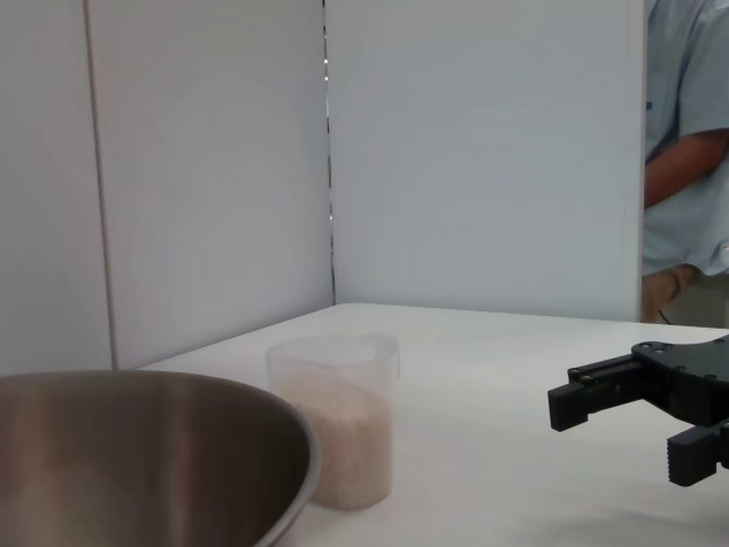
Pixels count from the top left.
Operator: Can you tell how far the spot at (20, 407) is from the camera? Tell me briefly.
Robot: It's about 30.7 cm away.
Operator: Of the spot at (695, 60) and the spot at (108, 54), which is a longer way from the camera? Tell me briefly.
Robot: The spot at (695, 60) is further away.
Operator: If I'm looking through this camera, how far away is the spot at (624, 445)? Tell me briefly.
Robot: 42.7 cm, roughly.
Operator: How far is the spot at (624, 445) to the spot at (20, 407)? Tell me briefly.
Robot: The distance is about 33.3 cm.
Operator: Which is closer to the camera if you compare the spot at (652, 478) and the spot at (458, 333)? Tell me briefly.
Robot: I'd say the spot at (652, 478).
